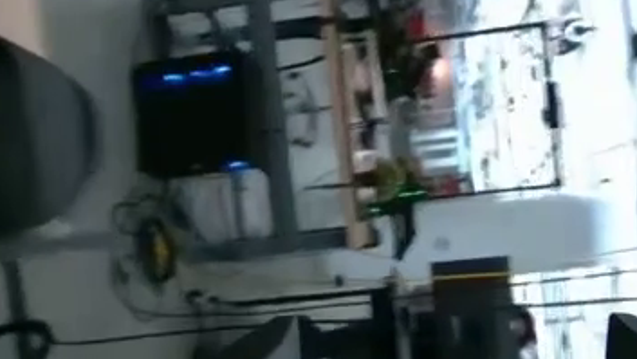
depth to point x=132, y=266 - 7.6 ft
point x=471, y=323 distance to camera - 8.1 ft
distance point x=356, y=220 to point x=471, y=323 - 2.3 ft
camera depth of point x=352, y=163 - 8.5 ft
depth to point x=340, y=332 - 9.1 ft
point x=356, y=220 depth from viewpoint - 8.4 ft
